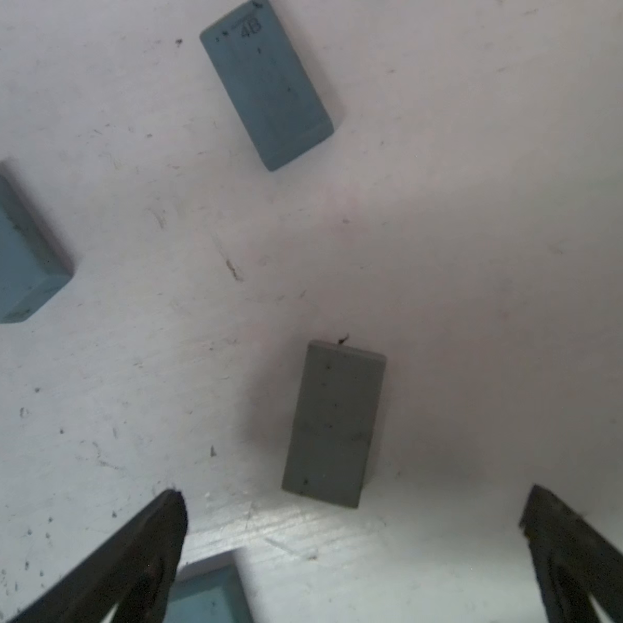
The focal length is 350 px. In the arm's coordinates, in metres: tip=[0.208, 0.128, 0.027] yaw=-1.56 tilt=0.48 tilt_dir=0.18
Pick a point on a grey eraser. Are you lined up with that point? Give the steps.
Grey eraser: pixel (332, 426)
Spot straight below the gripper: (359, 482)
Error right in the image ≈ -0.009 m
Error up in the image ≈ 0.016 m
Image right, in the arm's axes = (cos(yaw), sin(yaw)) = (cos(-1.56), sin(-1.56)) = (0.011, -1.000)
Image up, in the arm's axes = (-sin(yaw), cos(yaw)) = (1.000, 0.011)
Move = error right × image right + error up × image up = -0.009 × (0.011, -1.000) + 0.016 × (1.000, 0.011) = (0.016, 0.009) m
New position = tip + move = (0.208, 0.128) + (0.016, 0.009) = (0.224, 0.137) m
Distance to move = √(0.016² + 0.009²) = 0.018 m
Lined up (within 0.02 m)? 0.018 < 0.02, so yes
